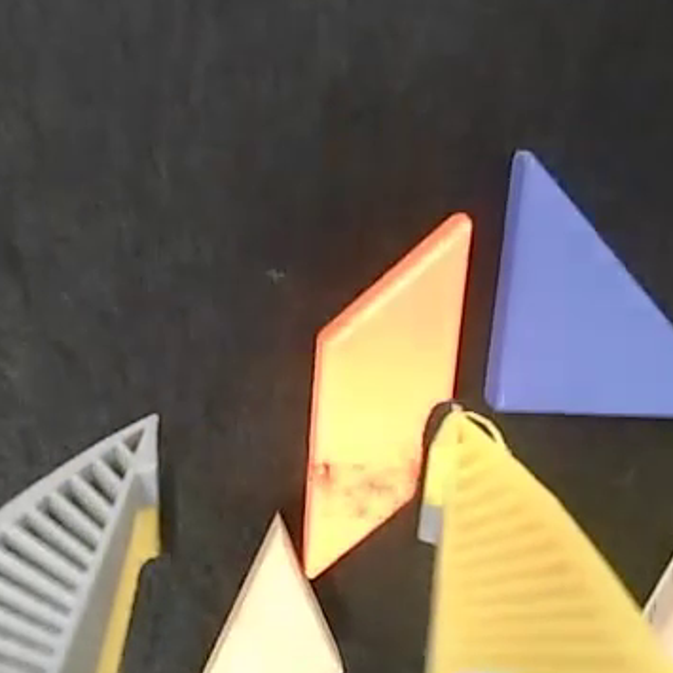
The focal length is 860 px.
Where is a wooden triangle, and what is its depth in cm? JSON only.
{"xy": [275, 649], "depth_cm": 17.8}
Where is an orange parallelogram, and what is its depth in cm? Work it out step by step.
Position in the image: (389, 351)
Opposite edges: (313, 387), (438, 401)
Size in the image = sqrt((438 - 313)^2 + (401 - 387)^2) = 126 px
Real size: about 2.4 cm
Depth = focal length * real size / size in the image = 860 * 2.4 / 126 = 16.4 cm
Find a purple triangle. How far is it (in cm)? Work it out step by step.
Position in the image: (582, 342)
Opposite edges: (488, 401), (635, 281)
Size in the image = sqrt((635 - 488)^2 + (401 - 281)^2) = 190 px
Real size: about 3.4 cm
Depth = focal length * real size / size in the image = 860 * 3.4 / 190 = 15.4 cm
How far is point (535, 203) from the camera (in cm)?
15.3
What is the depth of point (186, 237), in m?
0.16
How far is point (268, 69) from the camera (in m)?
0.15
